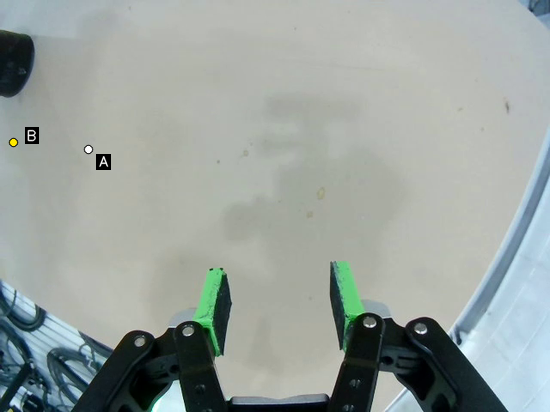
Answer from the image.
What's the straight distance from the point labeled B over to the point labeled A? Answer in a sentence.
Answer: The Euclidean distance from the point labeled B to the point labeled A measures 0.125m.
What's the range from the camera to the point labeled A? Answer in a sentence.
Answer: In this image, the depth of the point labeled A is roughly 0.276m.
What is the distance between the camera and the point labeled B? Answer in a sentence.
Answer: From the lens, the point labeled B is about 0.272m away.
